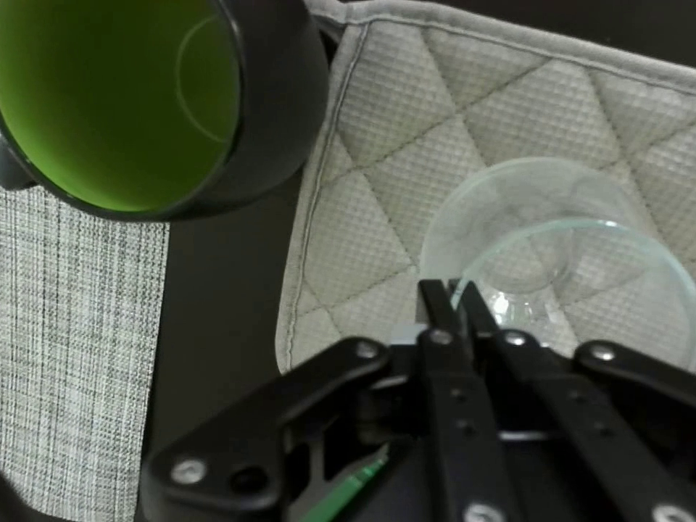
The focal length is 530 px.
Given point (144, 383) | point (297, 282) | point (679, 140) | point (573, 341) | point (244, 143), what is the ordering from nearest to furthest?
point (244, 143) → point (679, 140) → point (573, 341) → point (297, 282) → point (144, 383)

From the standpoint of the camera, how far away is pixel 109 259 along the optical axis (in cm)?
30.5

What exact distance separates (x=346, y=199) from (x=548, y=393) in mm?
177

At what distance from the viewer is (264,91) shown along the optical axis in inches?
6.35

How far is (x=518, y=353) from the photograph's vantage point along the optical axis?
0.401ft

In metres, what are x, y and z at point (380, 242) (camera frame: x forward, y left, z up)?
(0.266, -0.016, 0.009)

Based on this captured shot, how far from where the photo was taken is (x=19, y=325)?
33.2 centimetres

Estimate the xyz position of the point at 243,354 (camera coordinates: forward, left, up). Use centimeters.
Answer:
(30.7, 6.1, -5.4)

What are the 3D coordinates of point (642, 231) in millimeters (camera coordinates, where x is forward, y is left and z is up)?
(238, -132, 13)

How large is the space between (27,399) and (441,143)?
31.0 centimetres

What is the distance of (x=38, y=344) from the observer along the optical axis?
33.4 cm

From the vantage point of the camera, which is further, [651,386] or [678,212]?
[678,212]

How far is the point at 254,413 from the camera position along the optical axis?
9.9cm

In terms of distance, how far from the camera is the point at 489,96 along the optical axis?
0.768 feet

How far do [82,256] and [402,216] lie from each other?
0.187 m

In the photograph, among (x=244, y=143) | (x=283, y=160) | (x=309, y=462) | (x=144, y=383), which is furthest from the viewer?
(x=144, y=383)

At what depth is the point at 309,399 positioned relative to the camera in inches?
4.08

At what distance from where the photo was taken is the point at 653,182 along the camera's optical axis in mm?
231

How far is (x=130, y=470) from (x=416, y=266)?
23.7 centimetres

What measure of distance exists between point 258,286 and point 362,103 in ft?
0.369

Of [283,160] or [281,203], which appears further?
[281,203]

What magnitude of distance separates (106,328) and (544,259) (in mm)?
250

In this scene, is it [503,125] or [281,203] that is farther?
[281,203]
